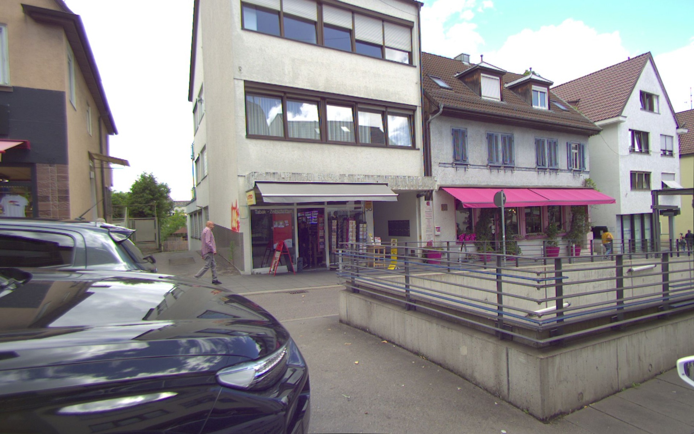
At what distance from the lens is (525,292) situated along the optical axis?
24.2 ft

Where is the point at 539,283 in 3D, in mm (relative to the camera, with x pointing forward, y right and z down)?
(7600, 4045, 1303)

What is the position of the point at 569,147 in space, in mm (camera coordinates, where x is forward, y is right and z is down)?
(21209, 13116, -4159)

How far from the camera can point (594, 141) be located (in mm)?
24030

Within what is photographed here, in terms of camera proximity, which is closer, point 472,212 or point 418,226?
point 418,226

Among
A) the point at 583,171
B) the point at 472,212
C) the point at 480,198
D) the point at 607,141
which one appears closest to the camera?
the point at 480,198

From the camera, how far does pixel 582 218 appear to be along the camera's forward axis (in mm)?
21797

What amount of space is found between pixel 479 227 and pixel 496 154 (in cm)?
380

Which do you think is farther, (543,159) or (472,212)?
(543,159)

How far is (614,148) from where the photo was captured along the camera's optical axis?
22.9m

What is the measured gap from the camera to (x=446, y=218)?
1611 centimetres

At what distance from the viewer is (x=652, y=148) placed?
25447 mm

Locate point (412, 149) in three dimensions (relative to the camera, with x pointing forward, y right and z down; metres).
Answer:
(15.06, 2.64, -2.86)

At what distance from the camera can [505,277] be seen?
7.05m

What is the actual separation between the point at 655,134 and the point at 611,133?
6.01 meters

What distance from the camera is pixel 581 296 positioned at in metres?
8.42

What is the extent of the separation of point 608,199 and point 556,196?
486 centimetres

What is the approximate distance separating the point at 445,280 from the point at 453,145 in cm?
1134

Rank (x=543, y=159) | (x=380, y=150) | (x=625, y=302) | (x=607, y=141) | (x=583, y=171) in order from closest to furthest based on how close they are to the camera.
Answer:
(x=625, y=302) → (x=380, y=150) → (x=543, y=159) → (x=583, y=171) → (x=607, y=141)

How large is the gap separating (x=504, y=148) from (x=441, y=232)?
5895mm

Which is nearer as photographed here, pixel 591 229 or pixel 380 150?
pixel 380 150

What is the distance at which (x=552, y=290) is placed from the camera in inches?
309

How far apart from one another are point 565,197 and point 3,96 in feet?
71.6
